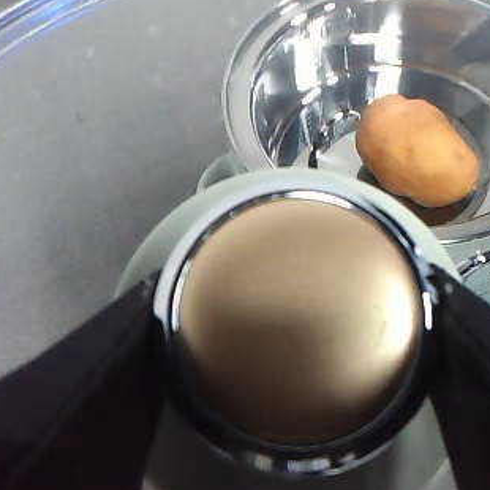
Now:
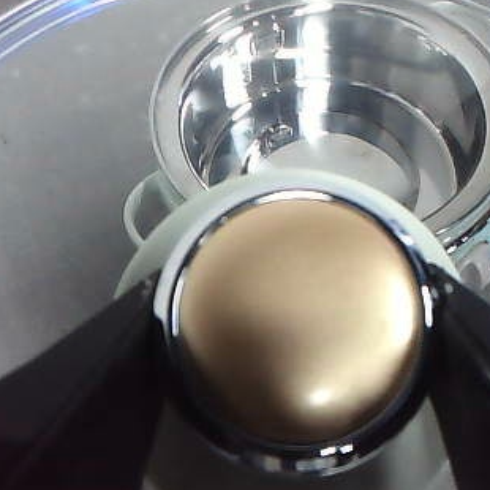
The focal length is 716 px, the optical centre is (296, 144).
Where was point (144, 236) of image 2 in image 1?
hidden
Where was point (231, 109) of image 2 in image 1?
[302, 93]
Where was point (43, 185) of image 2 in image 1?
[116, 164]
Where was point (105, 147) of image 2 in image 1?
[175, 128]
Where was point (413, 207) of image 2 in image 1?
[483, 196]
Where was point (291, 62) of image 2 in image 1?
[363, 48]
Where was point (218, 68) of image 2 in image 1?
[290, 52]
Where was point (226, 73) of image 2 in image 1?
[298, 57]
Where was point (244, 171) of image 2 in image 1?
[311, 156]
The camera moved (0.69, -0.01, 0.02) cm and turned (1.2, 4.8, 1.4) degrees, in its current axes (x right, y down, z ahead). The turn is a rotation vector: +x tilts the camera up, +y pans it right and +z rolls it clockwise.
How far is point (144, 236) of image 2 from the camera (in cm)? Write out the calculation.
Match in image 1: hidden, so can't triangulate
Depth ≈ 43.0 cm
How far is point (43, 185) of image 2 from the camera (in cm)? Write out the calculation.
Match in image 1: (116, 164)
Lens distortion: small
Corrected for the turn = (116, 164) rotated by (-1.2, -4.8, -1.4) degrees = (51, 185)
Disparity in x = 51 − 43 = 8 px, too small to triangulate
Depth ≈ 60.4 cm
